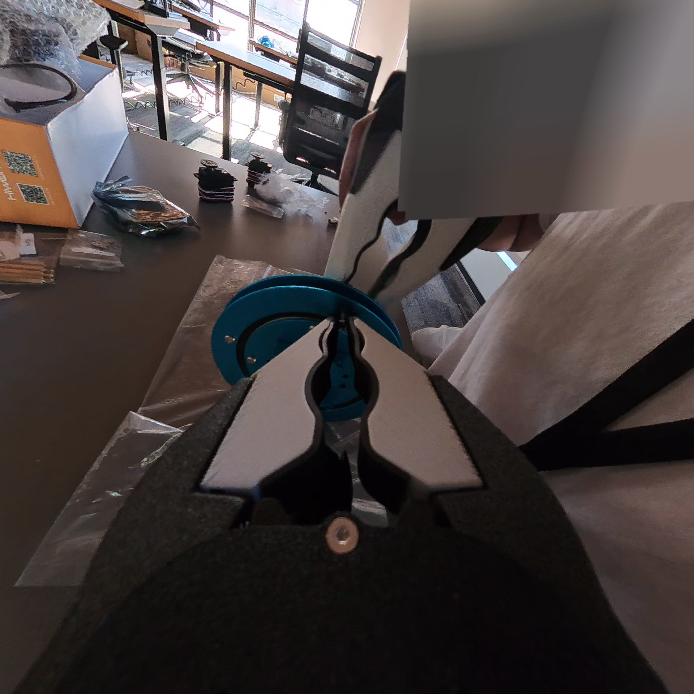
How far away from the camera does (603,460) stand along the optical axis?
16.6cm

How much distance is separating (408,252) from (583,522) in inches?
7.32

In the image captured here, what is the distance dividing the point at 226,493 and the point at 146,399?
17.7 centimetres

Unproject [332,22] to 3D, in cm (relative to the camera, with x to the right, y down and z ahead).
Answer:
(-22.2, -492.1, 441.2)

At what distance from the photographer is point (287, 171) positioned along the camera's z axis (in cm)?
282.0

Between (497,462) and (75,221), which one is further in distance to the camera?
(75,221)

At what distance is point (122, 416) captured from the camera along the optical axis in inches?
7.41

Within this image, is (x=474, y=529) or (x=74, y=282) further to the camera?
(x=74, y=282)

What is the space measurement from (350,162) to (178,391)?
0.632 feet

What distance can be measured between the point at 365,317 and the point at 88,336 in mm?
213

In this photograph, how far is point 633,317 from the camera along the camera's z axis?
17.0cm

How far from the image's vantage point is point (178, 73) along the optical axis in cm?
341.0

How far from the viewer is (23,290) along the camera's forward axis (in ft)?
0.741

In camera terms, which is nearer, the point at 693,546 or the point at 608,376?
the point at 693,546

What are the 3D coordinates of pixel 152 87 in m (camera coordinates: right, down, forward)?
(-2.148, -2.867, 3.214)

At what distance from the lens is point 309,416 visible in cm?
8.0

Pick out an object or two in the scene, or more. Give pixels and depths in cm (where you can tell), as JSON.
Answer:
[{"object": "clear plastic sheet", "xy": [210, 375]}, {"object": "blue metal double-disc assembly", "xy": [240, 330], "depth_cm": 16.2}, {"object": "dark table", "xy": [75, 356], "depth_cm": 20.4}]

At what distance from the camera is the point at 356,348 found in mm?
115
